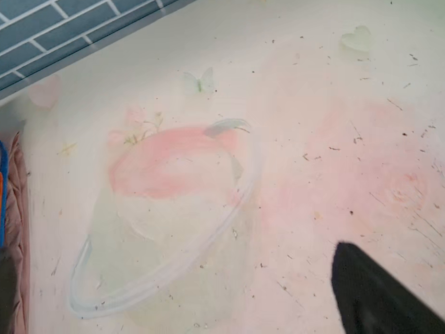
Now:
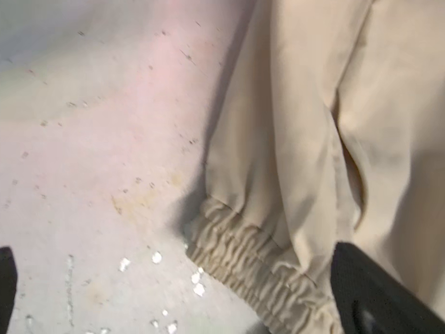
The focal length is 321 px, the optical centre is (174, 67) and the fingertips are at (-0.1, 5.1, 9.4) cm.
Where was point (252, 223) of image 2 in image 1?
out of view
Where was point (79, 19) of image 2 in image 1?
[199, 256]
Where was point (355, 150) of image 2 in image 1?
out of view
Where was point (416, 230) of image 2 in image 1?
out of view
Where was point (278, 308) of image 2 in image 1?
out of view
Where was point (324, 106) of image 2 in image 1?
out of view
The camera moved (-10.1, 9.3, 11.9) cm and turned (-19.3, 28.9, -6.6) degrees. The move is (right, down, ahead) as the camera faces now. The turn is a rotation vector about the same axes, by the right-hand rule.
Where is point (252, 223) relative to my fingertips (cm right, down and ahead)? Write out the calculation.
Same point in image 1: out of view, so can't triangulate
Depth by eye: about 21.6 cm
Right of the camera: about 5.3 cm
Down from the camera: about 9.7 cm
From the fingertips = (right, down, depth) - fingertips = (5.3, 9.7, 21.6) - (-0.1, 5.1, 9.4) = (5.4, 4.6, 12.2) cm
Between the fingers? no
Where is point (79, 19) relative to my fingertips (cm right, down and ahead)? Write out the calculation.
Same point in image 1: (199, 256)
Lens distortion: small, but non-square pixels can throw off triangulation
Depth by eye: about 23.8 cm
Right of the camera: about -7.0 cm
Down from the camera: about -3.3 cm
From the fingertips = (right, down, depth) - fingertips = (-7.0, -3.3, 23.8) - (-0.1, 5.1, 9.4) = (-6.9, -8.4, 14.4) cm
Between the fingers? no
